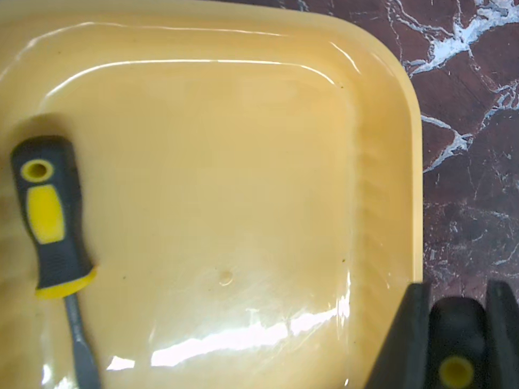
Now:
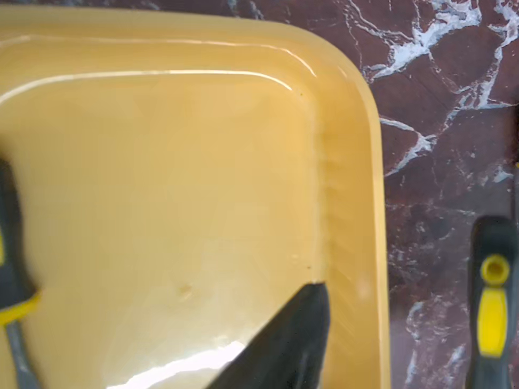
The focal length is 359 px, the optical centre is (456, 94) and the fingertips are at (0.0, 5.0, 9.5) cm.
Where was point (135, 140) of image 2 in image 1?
[185, 126]
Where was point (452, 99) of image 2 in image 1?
[490, 98]
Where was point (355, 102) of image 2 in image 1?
[397, 98]
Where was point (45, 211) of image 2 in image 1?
[103, 191]
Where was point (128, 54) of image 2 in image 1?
[182, 41]
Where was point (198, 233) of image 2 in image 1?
[240, 220]
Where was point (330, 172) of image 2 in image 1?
[368, 166]
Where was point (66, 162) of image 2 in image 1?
[123, 145]
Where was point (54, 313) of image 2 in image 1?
[108, 289]
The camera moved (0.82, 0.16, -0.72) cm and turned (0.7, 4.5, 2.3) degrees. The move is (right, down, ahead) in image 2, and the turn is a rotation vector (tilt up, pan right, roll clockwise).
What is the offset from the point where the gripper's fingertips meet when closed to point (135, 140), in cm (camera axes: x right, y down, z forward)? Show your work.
Same point in image 1: (185, 126)
Lens distortion: small
Corrected for the turn = (185, 126) rotated by (-0.7, -4.5, -2.3) degrees = (139, 145)
Shift in y = 145 − 140 = 5 px, too small to triangulate
Estimated depth ≈ 16.9 cm
Right of the camera ≈ -15.2 cm
Down from the camera ≈ 2.0 cm
From the fingertips = (right, down, depth) − fingertips = (-15.2, 2.0, 16.9) − (0.0, 5.0, 9.5) = (-15.2, -3.0, 7.4) cm
Would closing now pinch that exact spot? no
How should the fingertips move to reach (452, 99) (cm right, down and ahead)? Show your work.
Same point in image 1: (490, 98)
Lens distortion: small
Corrected for the turn = (490, 98) rotated by (-0.7, -4.5, -2.3) degrees = (462, 102)
Shift in x = 462 − 452 = 10 px
Pixels from centre = 462 − 456 = 6 px
Depth = (focal length × move right − pixels from centre × move ahead) / shift = (359 × 0.82 − 6 × (-0.72)) / 10 = (294.38 − (-4.32)) / 10 = 298.7 / 10 = 29.9 cm
Right of the camera = (x − centre x) × depth / focal length = (452 − 456) × 29.9 / 359 = -0.3 cm
Down from the camera = (y − centre y) × depth / focal length = (99 − 94) × 29.9 / 359 = 0.4 cm
From the fingertips = (right, down, depth) − fingertips = (-0.3, 0.4, 29.9) − (0.0, 5.0, 9.5) = (-0.3, -4.6, 20.4) cm
Would closing now pinch that exact spot? no
